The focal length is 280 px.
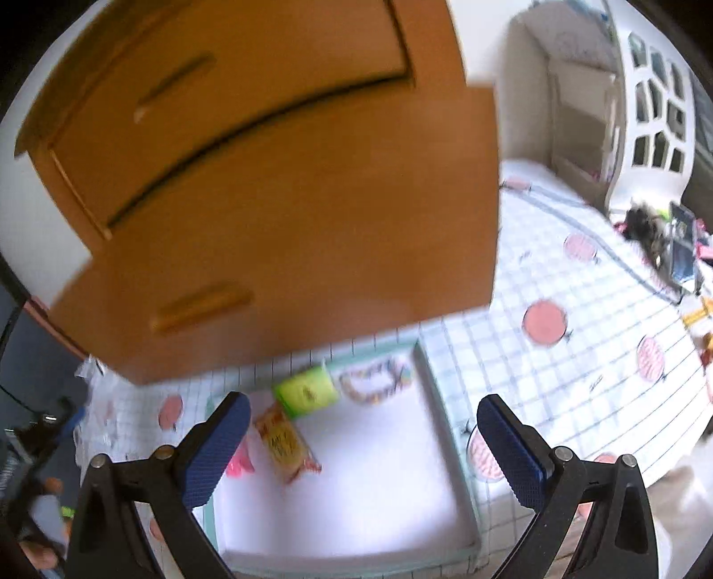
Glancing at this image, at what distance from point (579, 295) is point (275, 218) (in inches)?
14.85

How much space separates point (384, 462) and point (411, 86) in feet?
0.963

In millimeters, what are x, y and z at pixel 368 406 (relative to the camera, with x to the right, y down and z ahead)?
(8, 103, 289)

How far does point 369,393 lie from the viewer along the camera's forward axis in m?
0.298

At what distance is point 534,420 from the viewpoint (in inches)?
8.83

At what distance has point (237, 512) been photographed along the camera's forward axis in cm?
24.0

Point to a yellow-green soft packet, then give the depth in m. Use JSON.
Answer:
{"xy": [308, 392], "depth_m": 0.284}

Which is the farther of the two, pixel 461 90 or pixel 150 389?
pixel 150 389

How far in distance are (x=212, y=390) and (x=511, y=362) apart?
1.350 feet

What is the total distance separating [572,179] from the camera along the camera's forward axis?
46.5 centimetres

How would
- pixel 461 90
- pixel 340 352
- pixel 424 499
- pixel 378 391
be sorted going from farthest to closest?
1. pixel 340 352
2. pixel 378 391
3. pixel 424 499
4. pixel 461 90

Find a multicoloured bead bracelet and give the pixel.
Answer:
(374, 383)

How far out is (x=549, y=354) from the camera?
0.259 m

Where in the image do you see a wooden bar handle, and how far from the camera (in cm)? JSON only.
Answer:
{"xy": [201, 307], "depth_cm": 16.4}

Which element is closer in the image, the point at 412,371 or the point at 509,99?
the point at 412,371

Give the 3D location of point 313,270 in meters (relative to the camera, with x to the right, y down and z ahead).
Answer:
(-0.026, -0.024, 0.150)

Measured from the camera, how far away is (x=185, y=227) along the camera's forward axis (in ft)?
0.393

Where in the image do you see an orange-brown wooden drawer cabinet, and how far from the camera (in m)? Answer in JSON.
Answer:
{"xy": [276, 214], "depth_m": 0.122}

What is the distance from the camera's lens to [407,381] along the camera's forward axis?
0.294 m

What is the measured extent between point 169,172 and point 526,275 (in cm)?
45.2

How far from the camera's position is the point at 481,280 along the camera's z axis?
6.48 inches
